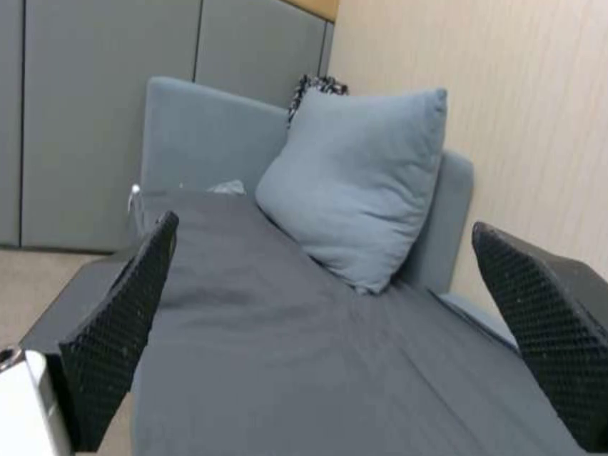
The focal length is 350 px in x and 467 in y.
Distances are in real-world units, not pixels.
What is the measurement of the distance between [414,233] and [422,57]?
0.513m

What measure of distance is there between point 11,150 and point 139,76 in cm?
45.9

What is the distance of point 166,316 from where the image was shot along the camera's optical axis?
0.500m

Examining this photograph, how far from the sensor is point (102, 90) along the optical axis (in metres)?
1.239

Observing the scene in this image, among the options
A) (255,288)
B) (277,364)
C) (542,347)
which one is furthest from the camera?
(255,288)

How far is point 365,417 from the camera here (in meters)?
0.434

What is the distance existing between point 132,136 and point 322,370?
114.9cm

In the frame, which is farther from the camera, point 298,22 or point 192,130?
point 298,22

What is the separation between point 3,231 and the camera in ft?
3.915

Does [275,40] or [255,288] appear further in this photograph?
[275,40]

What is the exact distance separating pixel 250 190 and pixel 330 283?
0.591m

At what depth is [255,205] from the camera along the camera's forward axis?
1.148m

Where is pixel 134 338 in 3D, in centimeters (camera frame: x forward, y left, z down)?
(9.4, 4.6, 2.3)

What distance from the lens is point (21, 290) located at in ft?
3.498

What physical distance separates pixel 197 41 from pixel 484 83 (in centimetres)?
102.0

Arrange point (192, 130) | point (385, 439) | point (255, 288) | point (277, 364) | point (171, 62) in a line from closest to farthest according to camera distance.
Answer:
1. point (385, 439)
2. point (277, 364)
3. point (255, 288)
4. point (192, 130)
5. point (171, 62)

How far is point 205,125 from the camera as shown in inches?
44.62

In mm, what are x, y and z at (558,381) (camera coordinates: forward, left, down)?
(89, -66, 30)

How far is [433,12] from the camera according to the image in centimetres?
107.9

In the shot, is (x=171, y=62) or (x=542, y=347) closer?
(x=542, y=347)

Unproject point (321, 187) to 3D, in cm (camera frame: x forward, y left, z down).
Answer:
(91.1, -4.6, -7.9)

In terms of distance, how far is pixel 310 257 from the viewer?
856mm

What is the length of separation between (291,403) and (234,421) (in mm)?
76
